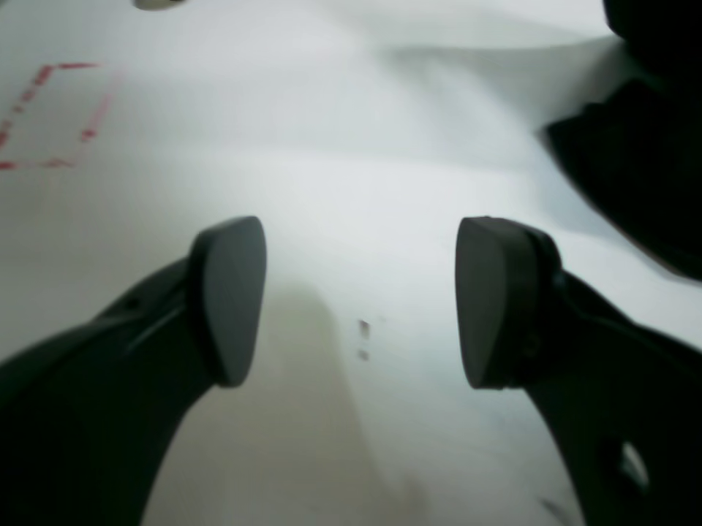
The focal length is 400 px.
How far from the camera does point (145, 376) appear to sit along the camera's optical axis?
0.240ft

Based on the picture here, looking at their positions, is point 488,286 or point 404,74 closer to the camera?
point 488,286

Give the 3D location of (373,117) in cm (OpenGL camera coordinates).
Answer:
(1.8, 11.6, -31.7)

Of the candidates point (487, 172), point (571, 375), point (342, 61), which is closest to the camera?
point (571, 375)

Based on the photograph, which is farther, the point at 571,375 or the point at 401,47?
the point at 401,47

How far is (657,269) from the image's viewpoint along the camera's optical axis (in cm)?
20.8

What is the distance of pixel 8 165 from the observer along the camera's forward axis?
329 millimetres

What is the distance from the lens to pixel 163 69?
39.5cm

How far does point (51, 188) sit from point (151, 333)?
12.09 inches

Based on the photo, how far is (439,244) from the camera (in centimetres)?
23.7

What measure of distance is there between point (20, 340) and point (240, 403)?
5.57 inches

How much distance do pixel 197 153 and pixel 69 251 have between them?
0.112m

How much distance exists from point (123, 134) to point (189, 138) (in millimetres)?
60

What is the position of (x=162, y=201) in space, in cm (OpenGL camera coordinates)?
(-13.3, 4.4, -28.8)

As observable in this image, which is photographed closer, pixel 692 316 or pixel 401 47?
pixel 692 316

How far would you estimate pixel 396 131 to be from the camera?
0.997 ft

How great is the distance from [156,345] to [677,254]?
0.838 ft

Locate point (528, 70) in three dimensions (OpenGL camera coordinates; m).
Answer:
(0.150, 0.163, -0.329)

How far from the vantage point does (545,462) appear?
16.4cm

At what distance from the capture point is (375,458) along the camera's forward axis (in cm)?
17.5

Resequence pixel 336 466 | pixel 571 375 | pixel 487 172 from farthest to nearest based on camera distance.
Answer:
pixel 487 172 → pixel 336 466 → pixel 571 375

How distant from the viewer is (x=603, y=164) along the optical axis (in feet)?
0.819

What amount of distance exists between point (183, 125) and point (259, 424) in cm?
26.0
